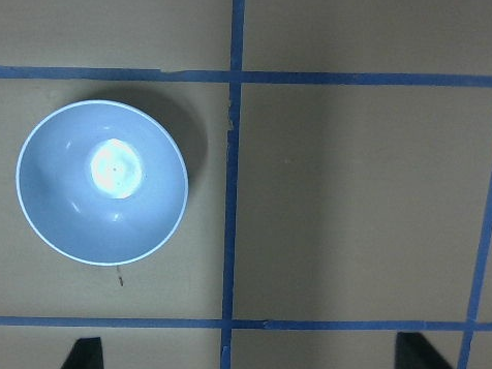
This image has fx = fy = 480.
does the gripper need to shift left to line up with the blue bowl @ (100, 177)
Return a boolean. true
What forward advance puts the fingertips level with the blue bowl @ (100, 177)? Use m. 0.271 meters
